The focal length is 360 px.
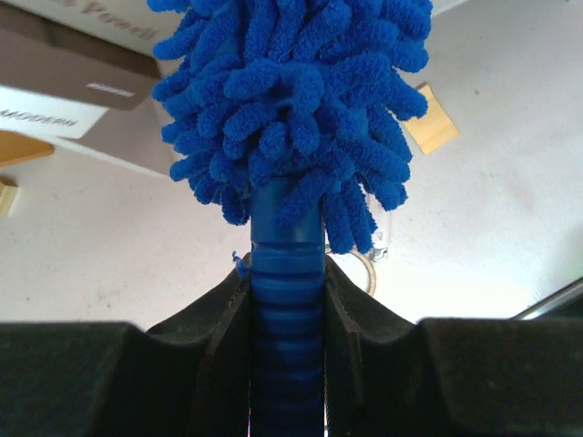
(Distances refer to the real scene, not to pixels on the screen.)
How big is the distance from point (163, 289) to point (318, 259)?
1.494 ft

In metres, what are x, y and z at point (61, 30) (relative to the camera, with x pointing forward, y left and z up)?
(0.189, 0.123, 0.100)

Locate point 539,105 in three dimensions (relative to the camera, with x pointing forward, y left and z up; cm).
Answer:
(43.7, -30.6, 13.9)

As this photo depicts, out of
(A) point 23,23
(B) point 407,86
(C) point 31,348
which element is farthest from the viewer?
(A) point 23,23

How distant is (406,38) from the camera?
0.336 feet

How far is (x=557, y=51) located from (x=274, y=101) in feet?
1.658

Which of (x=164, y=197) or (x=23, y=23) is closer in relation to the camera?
(x=23, y=23)

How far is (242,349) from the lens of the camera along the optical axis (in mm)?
96

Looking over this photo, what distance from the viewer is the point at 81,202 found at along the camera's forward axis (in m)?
0.554

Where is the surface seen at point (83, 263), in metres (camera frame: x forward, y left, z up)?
(0.545, 0.320, -0.070)

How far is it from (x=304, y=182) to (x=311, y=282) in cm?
3.2

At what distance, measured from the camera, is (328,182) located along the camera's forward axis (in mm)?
103

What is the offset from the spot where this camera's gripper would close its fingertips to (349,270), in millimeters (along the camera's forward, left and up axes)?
(316, -77, -51)

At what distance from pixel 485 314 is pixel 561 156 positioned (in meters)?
0.213

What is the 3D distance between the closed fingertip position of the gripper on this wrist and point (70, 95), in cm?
17.9

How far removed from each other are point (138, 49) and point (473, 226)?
40.5 cm

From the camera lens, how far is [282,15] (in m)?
0.098

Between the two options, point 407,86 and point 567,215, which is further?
point 567,215

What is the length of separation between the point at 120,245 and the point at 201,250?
0.132 m

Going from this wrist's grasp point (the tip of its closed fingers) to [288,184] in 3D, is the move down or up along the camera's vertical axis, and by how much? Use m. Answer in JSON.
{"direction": "up", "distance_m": 0.028}

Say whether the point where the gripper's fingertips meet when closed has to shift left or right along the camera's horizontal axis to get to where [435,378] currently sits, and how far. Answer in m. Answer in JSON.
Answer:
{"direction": "right", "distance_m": 0.016}

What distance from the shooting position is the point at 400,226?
0.459 metres

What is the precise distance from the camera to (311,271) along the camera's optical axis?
11.2 centimetres

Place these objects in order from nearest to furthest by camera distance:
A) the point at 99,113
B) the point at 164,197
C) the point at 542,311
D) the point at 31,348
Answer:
1. the point at 31,348
2. the point at 99,113
3. the point at 542,311
4. the point at 164,197

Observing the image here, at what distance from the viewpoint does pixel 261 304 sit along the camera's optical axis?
0.364 feet

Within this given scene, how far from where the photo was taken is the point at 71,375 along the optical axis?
0.031m

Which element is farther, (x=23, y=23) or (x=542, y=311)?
(x=542, y=311)
